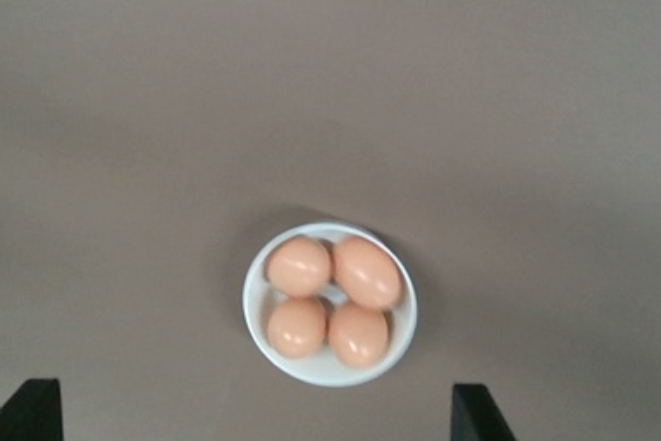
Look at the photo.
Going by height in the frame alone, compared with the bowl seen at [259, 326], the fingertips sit lower.
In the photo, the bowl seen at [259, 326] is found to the left of the gripper.
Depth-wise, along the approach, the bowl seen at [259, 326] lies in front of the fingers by 29.2 centimetres.
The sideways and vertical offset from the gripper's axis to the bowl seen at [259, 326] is 1.9 centimetres left and 9.5 centimetres down.
